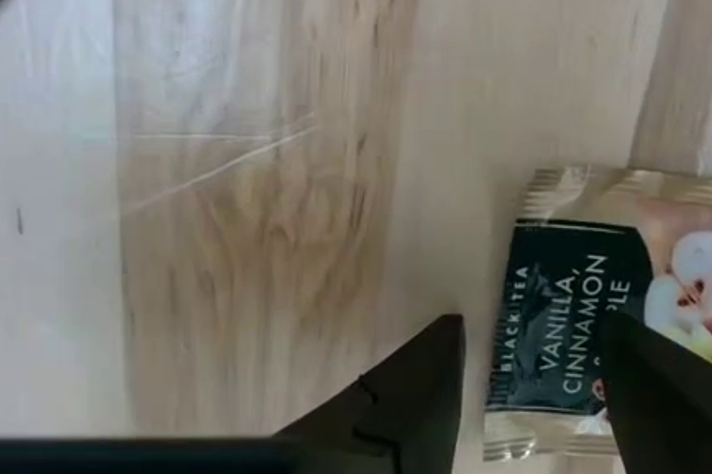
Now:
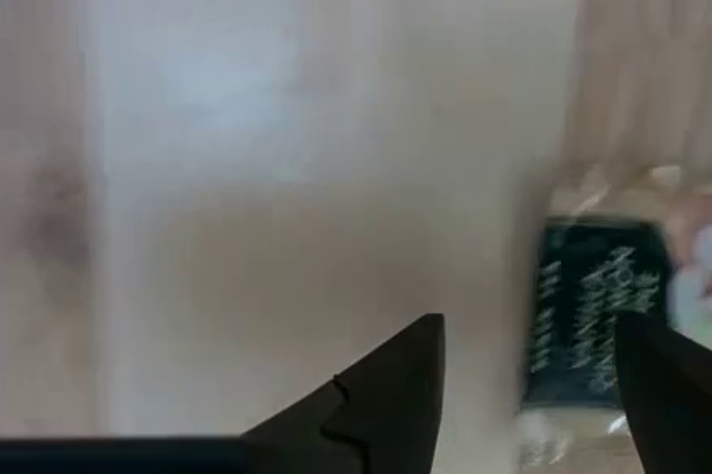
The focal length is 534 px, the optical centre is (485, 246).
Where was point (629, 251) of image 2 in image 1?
moved
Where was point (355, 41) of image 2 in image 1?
out of view
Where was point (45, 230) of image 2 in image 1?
out of view
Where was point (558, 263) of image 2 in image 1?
moved
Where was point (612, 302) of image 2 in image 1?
moved
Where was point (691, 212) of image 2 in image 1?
moved
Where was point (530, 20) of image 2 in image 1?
out of view
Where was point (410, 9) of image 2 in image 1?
out of view
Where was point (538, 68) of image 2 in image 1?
out of view
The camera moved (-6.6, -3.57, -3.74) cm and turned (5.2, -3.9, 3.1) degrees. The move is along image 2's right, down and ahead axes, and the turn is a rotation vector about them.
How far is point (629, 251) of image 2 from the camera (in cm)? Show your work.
Match in image 1: it moved, so can't triangulate
Depth ≈ 11.1 cm
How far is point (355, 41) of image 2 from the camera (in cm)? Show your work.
Match in image 1: out of view, so can't triangulate
Depth ≈ 9.8 cm
